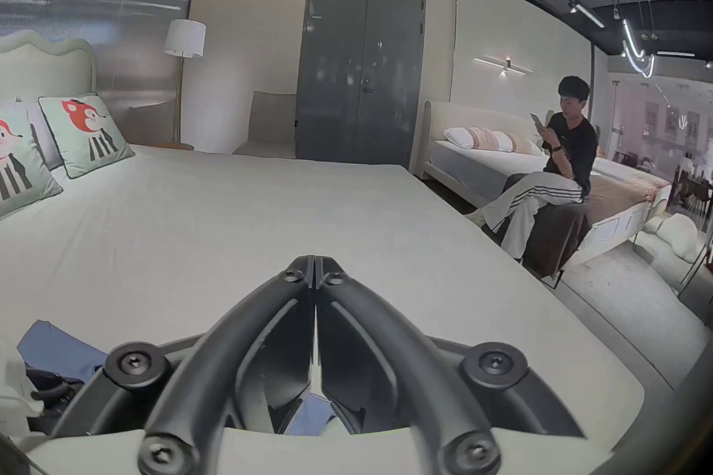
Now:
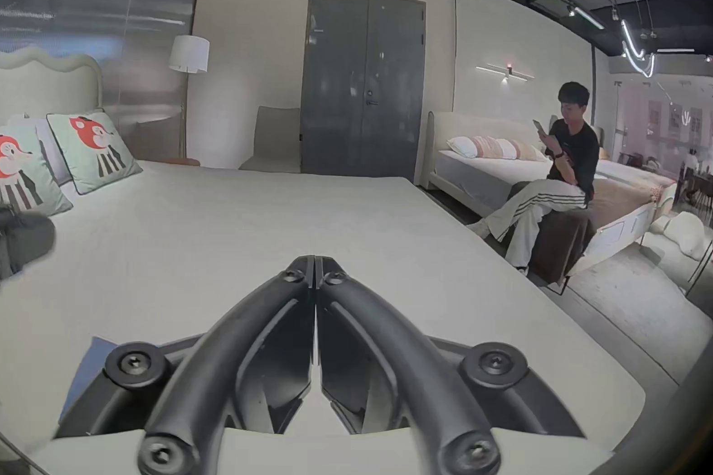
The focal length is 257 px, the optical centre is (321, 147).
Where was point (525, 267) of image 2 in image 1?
[519, 259]
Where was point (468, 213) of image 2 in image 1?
[463, 203]
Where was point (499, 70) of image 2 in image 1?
[497, 63]
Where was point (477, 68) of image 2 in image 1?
[475, 60]
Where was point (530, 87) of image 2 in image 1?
[528, 80]
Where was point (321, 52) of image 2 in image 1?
[319, 40]
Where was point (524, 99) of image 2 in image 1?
[522, 92]
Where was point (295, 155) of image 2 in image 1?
[290, 140]
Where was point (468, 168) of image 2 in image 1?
[464, 159]
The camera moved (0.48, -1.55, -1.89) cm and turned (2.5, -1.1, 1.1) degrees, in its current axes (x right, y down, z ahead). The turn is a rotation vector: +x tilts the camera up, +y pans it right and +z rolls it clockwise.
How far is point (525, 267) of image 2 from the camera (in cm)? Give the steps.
Same point in image 1: (519, 259)
Lens distortion: too large to triangulate
Depth by eye: about 109.8 cm
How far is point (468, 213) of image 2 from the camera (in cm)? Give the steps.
Same point in image 1: (463, 203)
Lens distortion: too large to triangulate
Depth by eye: about 208.5 cm
